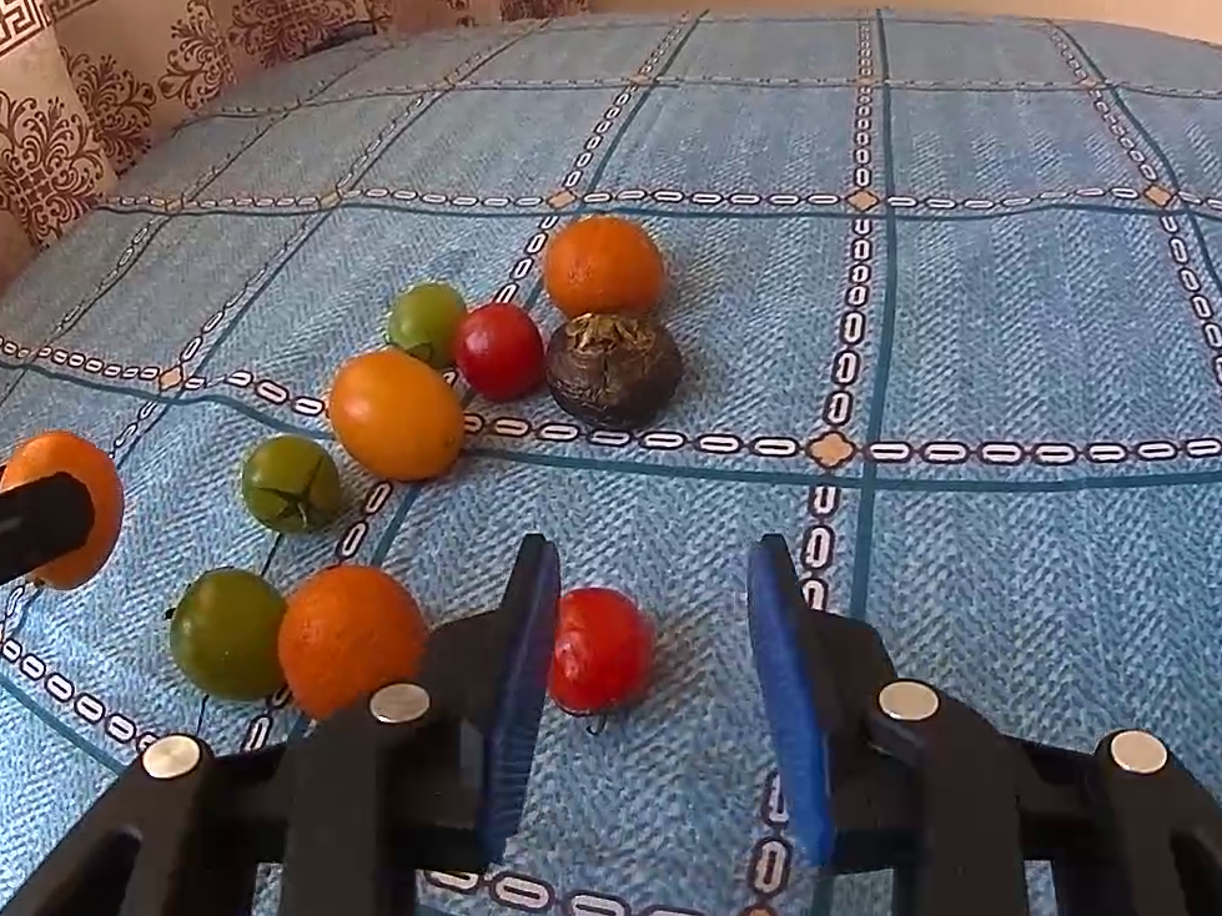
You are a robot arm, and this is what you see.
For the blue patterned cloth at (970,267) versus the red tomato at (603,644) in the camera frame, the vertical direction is up.
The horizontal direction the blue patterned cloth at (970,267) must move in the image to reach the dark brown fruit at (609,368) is left.
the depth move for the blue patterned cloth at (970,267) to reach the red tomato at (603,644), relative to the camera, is closer
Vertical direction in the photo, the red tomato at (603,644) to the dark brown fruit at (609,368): up.
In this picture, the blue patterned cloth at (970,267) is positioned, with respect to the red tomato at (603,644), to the right.
